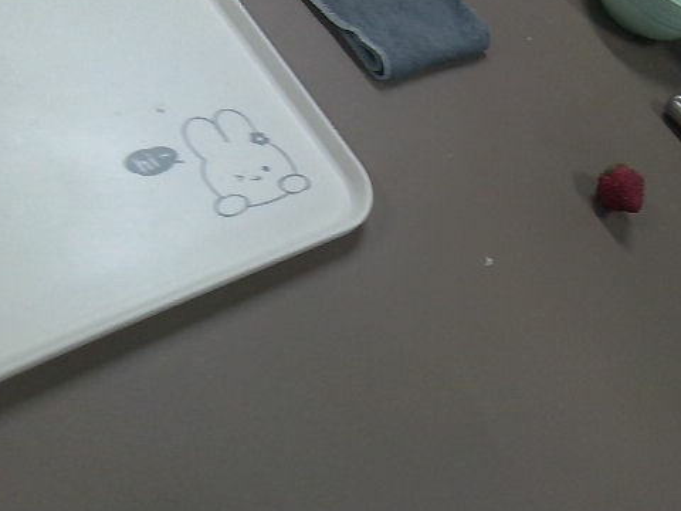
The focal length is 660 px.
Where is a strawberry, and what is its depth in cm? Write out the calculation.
Location: (620, 186)
Edges: (597, 184), (643, 190)
Size in the image = √((643 − 597)² + (190 − 184)²) = 46 px
Physical size ≈ 3.0 cm
Distance from the camera = focal length × physical size ÷ size in the image = 660 × 3.0 ÷ 46 = 43.0 cm
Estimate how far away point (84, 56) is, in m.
0.35
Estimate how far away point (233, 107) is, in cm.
37.4
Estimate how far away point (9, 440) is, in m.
0.25
